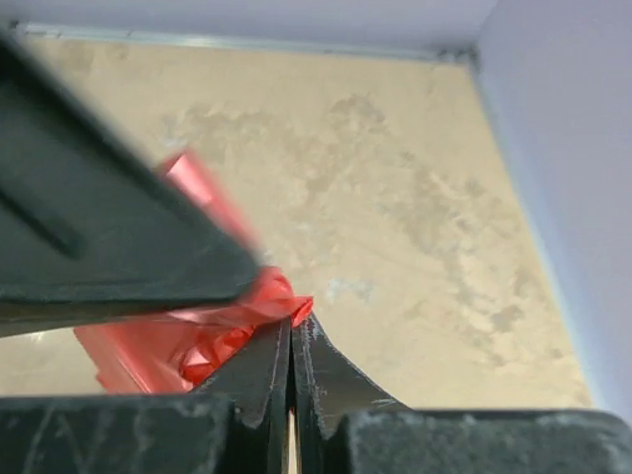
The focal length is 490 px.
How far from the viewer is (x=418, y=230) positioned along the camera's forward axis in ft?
1.98

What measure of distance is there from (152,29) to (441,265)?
1.634 ft

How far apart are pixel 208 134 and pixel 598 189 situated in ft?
1.54

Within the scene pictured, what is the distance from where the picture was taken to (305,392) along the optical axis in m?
0.08

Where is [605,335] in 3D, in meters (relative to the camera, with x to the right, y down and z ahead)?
(0.340, 0.117, 0.584)

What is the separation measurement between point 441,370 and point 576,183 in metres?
0.30

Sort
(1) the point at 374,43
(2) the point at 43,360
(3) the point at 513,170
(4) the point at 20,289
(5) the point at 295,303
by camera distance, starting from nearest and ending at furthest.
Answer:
(4) the point at 20,289 → (5) the point at 295,303 → (2) the point at 43,360 → (3) the point at 513,170 → (1) the point at 374,43

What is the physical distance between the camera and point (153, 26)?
67.5 cm

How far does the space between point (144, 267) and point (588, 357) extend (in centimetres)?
62.0

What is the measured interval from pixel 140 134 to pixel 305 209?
20.9 centimetres

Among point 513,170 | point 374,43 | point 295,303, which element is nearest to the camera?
point 295,303

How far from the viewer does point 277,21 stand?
71.2 cm

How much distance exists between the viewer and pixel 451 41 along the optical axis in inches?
31.72

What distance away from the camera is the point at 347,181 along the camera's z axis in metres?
0.61

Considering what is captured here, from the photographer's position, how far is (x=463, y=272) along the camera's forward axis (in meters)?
0.59

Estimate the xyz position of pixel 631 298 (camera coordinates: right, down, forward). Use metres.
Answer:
(0.351, 0.069, 0.555)

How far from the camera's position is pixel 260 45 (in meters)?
0.69

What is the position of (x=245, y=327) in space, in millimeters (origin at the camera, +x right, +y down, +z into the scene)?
(-19, 24, 130)

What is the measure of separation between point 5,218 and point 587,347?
0.64 meters

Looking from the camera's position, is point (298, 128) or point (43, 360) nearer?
point (43, 360)

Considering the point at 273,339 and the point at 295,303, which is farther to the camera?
the point at 295,303

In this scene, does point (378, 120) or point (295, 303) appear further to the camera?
point (378, 120)

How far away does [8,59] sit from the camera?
0.10m
